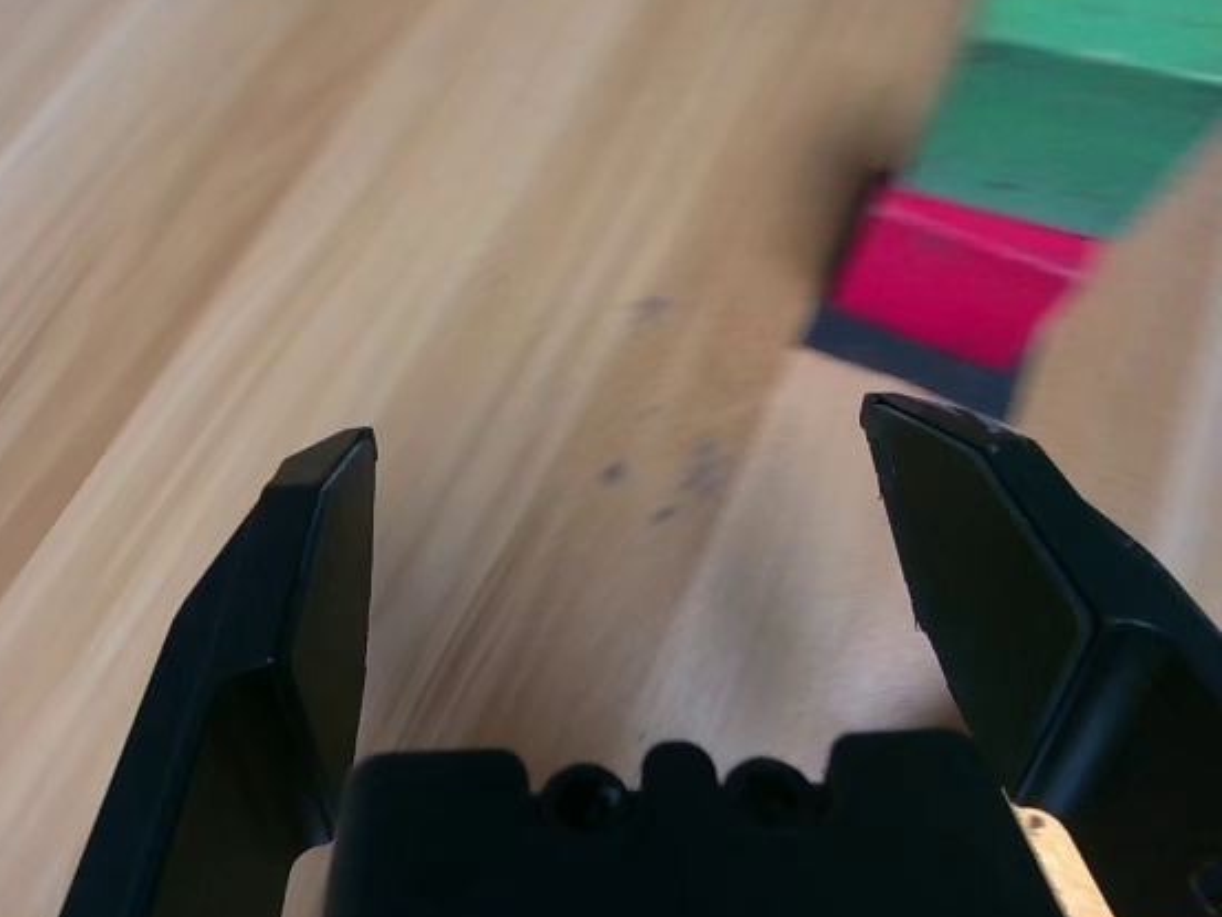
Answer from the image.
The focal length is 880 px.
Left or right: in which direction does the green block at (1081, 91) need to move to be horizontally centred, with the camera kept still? Left.
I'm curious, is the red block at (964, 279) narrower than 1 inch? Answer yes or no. No.
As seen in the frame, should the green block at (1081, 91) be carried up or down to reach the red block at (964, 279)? Down.
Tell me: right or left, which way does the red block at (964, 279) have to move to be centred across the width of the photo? Left.
